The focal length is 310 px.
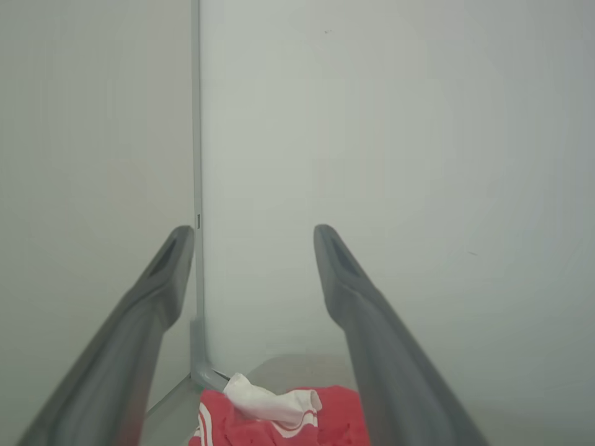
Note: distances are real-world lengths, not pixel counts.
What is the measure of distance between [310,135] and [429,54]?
252mm

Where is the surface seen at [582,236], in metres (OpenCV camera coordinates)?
(0.430, 0.020, 0.485)

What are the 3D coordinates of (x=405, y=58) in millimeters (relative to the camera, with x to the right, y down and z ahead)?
(189, -290, 540)

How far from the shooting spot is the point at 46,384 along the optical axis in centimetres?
48.2

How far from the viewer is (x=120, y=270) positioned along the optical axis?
0.592 metres

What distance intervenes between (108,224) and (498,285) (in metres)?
0.711

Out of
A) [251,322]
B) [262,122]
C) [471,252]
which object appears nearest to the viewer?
[471,252]

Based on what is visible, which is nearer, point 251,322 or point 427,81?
point 427,81

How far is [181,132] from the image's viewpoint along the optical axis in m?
0.679

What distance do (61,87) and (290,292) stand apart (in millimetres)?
602

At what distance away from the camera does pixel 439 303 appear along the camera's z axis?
0.591 metres

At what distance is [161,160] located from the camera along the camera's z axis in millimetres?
639

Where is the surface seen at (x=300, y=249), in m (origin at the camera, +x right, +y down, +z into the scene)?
(0.005, 0.061, 0.694)

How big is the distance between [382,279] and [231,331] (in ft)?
1.481

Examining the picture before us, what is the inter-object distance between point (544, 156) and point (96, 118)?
73.5cm

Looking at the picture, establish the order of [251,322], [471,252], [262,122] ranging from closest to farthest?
[471,252] < [262,122] < [251,322]

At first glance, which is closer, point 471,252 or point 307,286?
point 471,252

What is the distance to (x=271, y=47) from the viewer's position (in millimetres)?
634

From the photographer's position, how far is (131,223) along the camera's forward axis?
0.597 metres

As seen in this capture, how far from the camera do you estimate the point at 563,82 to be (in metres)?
0.461

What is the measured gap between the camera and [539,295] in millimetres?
522

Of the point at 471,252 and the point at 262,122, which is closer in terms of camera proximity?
the point at 471,252

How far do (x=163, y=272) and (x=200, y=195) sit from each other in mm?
736
